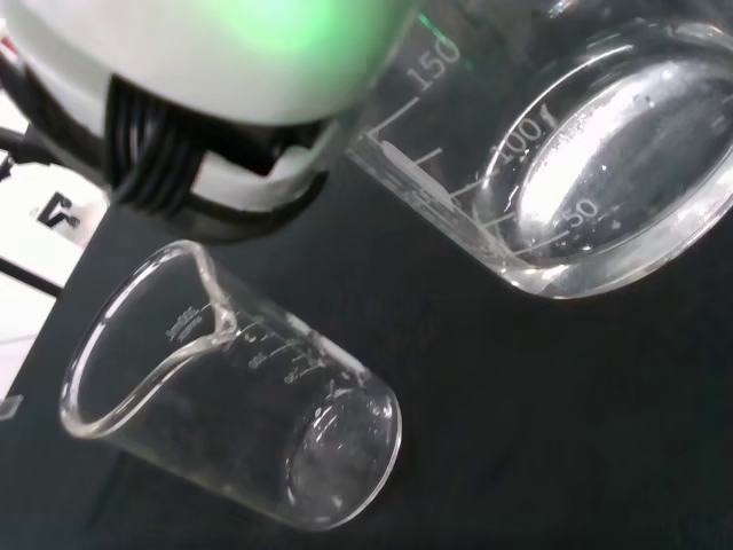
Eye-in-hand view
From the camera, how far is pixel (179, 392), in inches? 7.8 inches.
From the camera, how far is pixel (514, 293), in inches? 10.0 inches.
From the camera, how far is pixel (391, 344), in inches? 11.1 inches.
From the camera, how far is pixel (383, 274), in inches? 12.3 inches.
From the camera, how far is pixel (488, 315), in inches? 10.1 inches.
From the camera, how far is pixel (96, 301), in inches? 20.8 inches.
